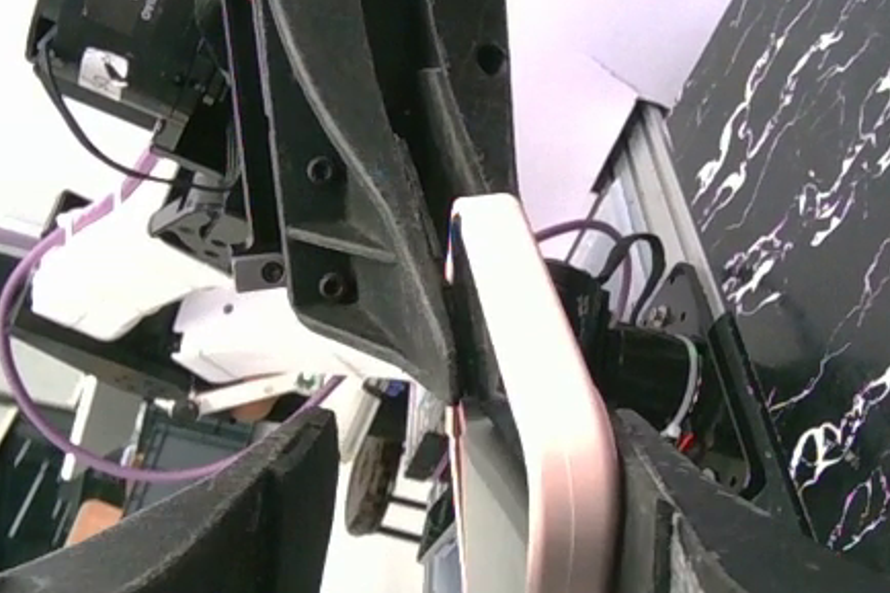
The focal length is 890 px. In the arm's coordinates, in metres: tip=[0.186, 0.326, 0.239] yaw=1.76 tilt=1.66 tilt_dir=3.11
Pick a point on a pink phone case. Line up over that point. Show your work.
Pink phone case: at (564, 444)
Going straight down, the gripper lands at: (492, 435)
Offset right in the image ≈ 0.027 m
Offset up in the image ≈ -0.028 m
Image right, in the arm's axes = (cos(yaw), sin(yaw)) = (cos(1.76), sin(1.76)) = (-0.188, 0.982)
Image up, in the arm's axes = (-sin(yaw), cos(yaw)) = (-0.982, -0.188)
Move = offset right × image right + offset up × image up = 0.027 × (-0.188, 0.982) + (-0.028) × (-0.982, -0.188) = (0.022, 0.032) m
New position = tip + move = (0.186, 0.326) + (0.022, 0.032) = (0.208, 0.358) m
Distance to move = √(0.022² + 0.032²) = 0.039 m
Lined up before moving (within 0.02 m)? 0.039 ≥ 0.02, so no
